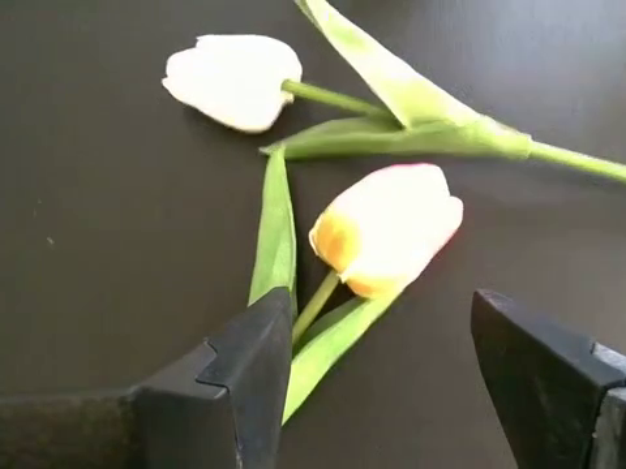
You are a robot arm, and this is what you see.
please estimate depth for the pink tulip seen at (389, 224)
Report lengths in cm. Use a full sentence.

From the lens, the pink tulip seen at (389, 224) is about 12.4 centimetres away.

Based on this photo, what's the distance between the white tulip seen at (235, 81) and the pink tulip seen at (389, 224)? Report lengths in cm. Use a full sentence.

Going straight from the white tulip seen at (235, 81) to the pink tulip seen at (389, 224) covers 7.5 centimetres.

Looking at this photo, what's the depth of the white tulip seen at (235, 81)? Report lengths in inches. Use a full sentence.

The estimated depth of the white tulip seen at (235, 81) from the camera is 5.9 inches.

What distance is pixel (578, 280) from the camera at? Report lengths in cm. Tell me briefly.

Pixel (578, 280) sits 14.7 centimetres from the camera.

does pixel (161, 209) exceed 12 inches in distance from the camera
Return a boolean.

false

